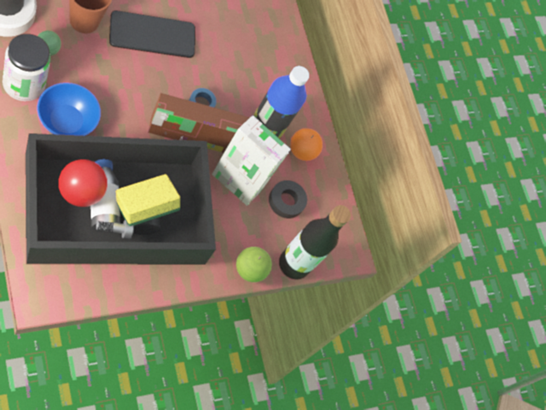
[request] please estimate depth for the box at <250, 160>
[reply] Somewhere near 1.61 m.
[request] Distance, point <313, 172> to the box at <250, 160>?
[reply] Approximately 0.21 m.
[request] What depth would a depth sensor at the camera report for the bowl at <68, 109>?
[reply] 1.69 m, roughly.
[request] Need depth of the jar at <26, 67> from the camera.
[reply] About 1.57 m.
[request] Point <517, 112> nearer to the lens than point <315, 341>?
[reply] no
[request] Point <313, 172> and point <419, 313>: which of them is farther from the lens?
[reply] Farther: point <419, 313>
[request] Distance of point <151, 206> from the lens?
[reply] Approximately 1.56 m.
